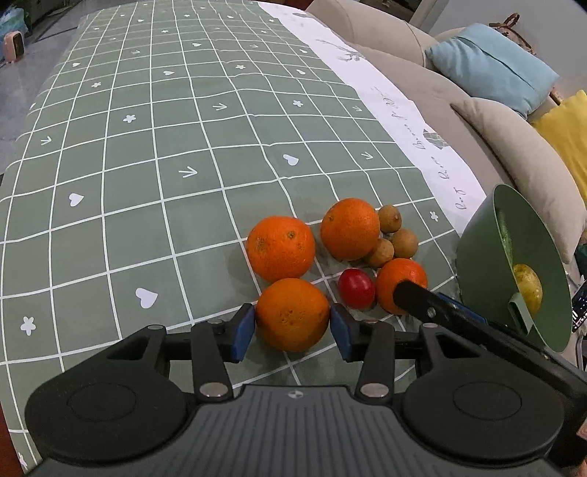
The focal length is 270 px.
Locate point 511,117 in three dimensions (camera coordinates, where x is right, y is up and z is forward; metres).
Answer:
(0.538, 0.318, 0.461)

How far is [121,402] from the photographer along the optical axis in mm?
47

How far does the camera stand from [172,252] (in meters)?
0.176

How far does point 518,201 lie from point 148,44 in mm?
580

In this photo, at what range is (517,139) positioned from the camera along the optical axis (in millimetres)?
414

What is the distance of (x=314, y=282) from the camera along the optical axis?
0.199 metres

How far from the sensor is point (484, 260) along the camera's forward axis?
0.635ft

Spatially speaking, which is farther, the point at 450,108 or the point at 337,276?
the point at 450,108

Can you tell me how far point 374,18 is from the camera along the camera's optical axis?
24.83 inches

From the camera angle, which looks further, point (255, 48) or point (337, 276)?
point (255, 48)

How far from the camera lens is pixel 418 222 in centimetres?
27.2

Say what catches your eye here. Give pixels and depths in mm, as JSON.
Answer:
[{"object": "oranges", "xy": [280, 248], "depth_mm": 165}, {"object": "green checked tablecloth", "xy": [147, 165], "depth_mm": 201}]

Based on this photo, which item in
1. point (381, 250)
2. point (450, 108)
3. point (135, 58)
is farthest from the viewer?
point (450, 108)

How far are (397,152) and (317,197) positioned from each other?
0.534ft

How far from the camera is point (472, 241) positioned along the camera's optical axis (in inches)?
8.63

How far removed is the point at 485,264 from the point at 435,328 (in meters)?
0.149

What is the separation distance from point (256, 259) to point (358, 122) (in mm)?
259

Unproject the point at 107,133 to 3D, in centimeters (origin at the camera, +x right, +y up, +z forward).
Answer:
(-18.2, 10.9, 20.3)
